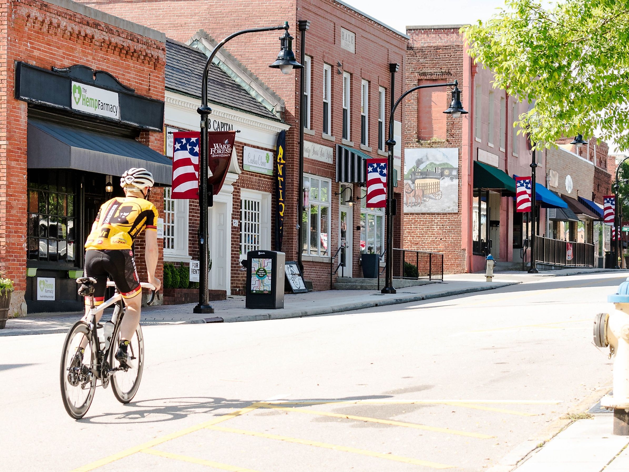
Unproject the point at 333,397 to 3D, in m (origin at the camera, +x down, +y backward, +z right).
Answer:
(1.57, -8.96, 0.18)

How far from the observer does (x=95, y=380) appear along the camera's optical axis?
7.83 m

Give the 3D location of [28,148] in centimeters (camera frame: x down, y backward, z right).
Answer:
(-175, -1835, -573)

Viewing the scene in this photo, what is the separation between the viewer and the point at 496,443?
7.06 metres

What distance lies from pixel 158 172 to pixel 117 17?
12.5 ft

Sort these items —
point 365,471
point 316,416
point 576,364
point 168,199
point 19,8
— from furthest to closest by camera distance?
1. point 168,199
2. point 19,8
3. point 576,364
4. point 316,416
5. point 365,471

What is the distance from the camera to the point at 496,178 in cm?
4221

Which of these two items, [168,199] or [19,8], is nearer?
[19,8]

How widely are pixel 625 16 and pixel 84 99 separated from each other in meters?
11.0

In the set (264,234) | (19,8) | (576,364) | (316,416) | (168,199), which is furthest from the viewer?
(264,234)

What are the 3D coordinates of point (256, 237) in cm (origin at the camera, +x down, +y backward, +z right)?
(4, -2816, -176)

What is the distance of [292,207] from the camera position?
1145 inches

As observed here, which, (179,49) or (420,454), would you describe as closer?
(420,454)

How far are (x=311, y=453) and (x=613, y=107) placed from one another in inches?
430

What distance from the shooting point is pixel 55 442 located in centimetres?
689

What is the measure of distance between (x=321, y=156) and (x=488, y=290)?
7.23 m

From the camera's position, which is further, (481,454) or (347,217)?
(347,217)

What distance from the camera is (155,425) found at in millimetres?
7487

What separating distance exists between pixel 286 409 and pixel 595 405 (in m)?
2.73

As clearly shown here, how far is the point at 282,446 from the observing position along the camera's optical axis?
6853mm

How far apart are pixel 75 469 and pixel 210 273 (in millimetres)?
20000

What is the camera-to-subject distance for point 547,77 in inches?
604

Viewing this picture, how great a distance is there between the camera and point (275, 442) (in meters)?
6.96
